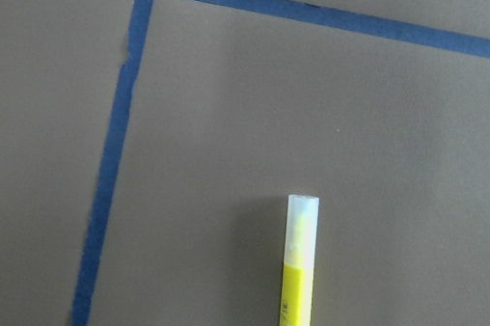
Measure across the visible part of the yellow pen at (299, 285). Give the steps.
Actual size ≈ 1.5 cm
Endpoints: (282, 284), (311, 286)
Apparent size = √((311 - 282)² + (286 - 284)²) = 29 px
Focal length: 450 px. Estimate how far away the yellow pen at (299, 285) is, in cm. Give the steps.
Depth = focal length · actual size / apparent size = 450 · 1.5 / 29 = 23.3 cm
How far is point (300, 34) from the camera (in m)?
0.242
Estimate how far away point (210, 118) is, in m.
0.240
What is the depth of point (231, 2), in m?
0.241
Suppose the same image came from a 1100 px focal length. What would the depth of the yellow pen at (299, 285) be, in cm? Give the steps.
Depth = focal length · actual size / apparent size = 1100 · 1.5 / 29 = 56.9 cm
